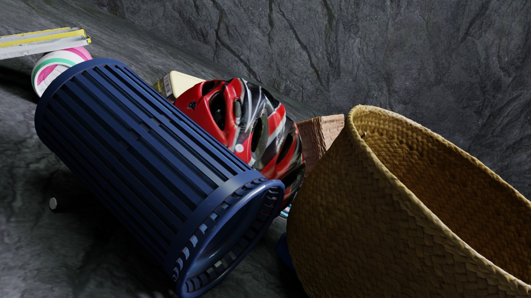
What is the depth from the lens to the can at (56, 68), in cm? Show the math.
Edges: (32, 87), (85, 49)
True size parallel to the image plane ≈ 11.7 cm
Size in the image = √((85 − 32)² + (87 − 49)²) = 65 px
Focal length ≈ 380 px
Distance = focal length × true size ÷ size in the image = 380 × 11.7 ÷ 65 = 68.4 cm
